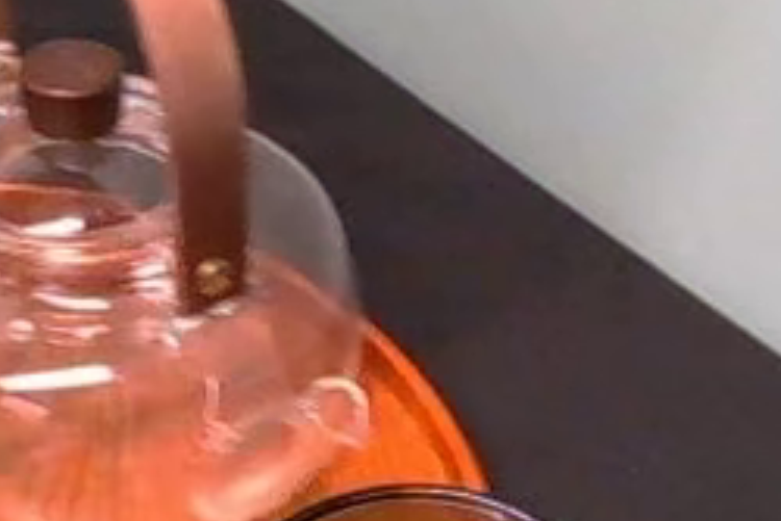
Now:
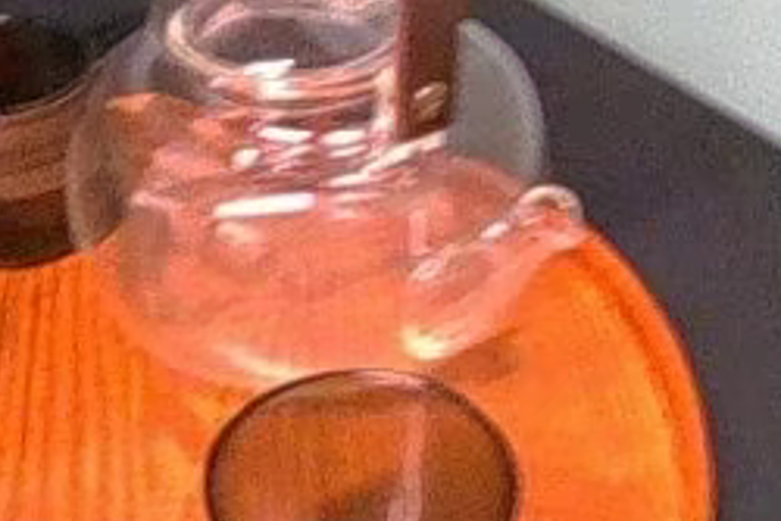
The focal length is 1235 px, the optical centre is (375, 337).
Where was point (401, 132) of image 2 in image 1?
[187, 306]
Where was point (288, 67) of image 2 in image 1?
[72, 229]
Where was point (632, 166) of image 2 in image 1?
[463, 267]
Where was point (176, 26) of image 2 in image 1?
out of view
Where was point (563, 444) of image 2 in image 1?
out of view
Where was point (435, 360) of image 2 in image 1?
out of view
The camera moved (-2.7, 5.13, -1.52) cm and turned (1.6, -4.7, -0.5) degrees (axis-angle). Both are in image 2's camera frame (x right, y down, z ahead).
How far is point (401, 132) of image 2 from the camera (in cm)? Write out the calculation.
Same point in image 1: (187, 306)
Lens distortion: small
Without the rotation = (187, 306) rotated by (-1.6, 4.7, 0.5) degrees = (290, 339)
Disparity in y = 339 − 132 = 207 px
Pixels from centre = 339 − 337 = 2 px
Depth = (focal length × move down − pixels from centre × move ahead) / disparity = (1235 × 5.13 − 2 × (-1.52)) / 207 = (6335.55 − (-3.04)) / 207 = 6338.59 / 207 = 30.6 cm
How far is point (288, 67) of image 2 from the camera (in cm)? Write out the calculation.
Same point in image 1: (72, 229)
Lens distortion: small
Without the rotation = (72, 229) rotated by (-1.6, 4.7, 0.5) degrees = (179, 263)
Disparity in y = 263 − 67 = 196 px
Pixels from centre = 263 − 337 = -74 px
Depth = (focal length × move down − pixels from centre × move ahead) / disparity = (1235 × 5.13 − (-74) × (-1.52)) / 196 = (6335.55 − 112.48) / 196 = 6223.07 / 196 = 31.8 cm
